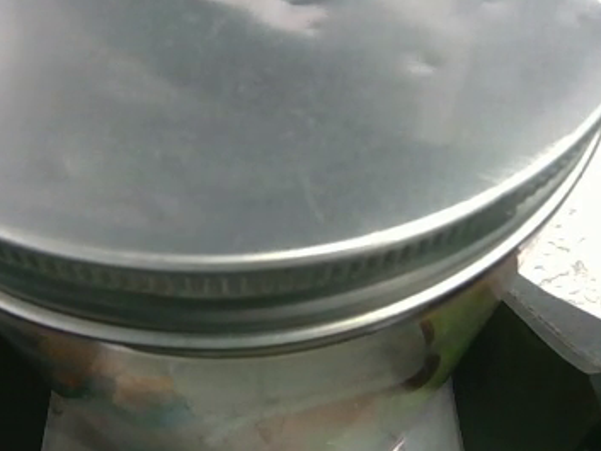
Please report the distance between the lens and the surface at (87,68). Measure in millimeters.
roughly 52 millimeters
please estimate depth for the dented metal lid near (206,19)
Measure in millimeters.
roughly 56 millimeters
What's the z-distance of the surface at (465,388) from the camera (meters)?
roughly 0.137 meters
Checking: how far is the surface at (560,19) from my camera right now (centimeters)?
roughly 5.7 centimeters
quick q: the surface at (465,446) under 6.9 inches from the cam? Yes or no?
yes
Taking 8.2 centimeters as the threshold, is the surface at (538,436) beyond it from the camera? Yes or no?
yes
